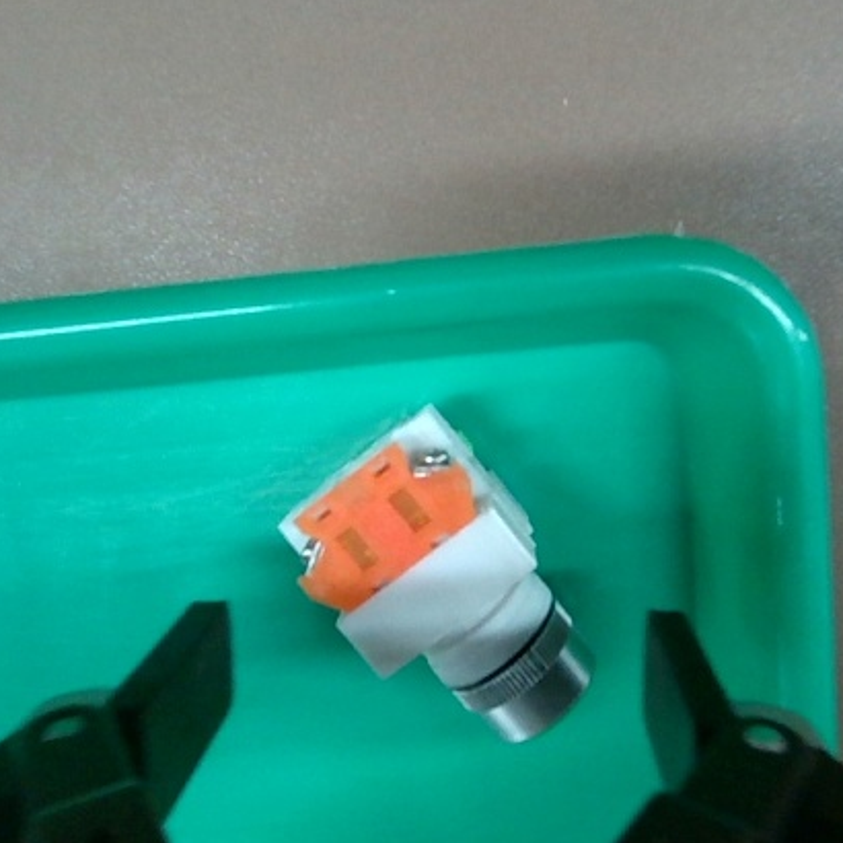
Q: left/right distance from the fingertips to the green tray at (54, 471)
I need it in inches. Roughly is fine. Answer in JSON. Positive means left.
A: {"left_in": 3}
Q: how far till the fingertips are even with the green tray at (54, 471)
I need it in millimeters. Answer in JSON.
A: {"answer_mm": 11}
